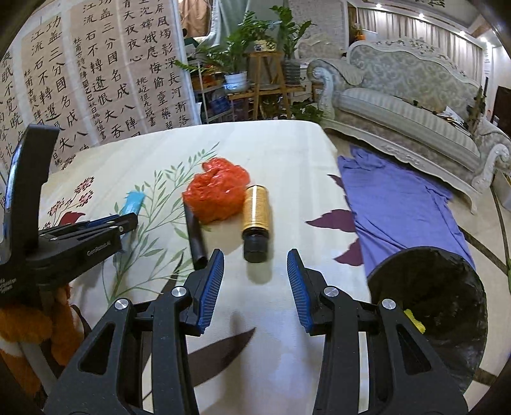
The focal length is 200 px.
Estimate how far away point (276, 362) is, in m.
0.097
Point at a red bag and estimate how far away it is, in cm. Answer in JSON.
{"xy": [217, 192], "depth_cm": 16.4}
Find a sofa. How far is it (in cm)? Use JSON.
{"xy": [399, 105], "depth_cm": 100.4}
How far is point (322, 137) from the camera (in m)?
0.299
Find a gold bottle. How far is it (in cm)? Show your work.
Pixel: (255, 220)
Edge pixels: (242, 223), (270, 224)
Size in pixels = √((270 - 242)² + (224 - 223)²) = 28 px
Real size ≈ 2.2 cm
Distance from the camera = focal length × real size / size in pixels = 200 × 2.2 / 28 = 15.7 cm
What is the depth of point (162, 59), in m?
0.766
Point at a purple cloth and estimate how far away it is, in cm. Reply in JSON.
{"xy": [396, 204], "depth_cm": 97.3}
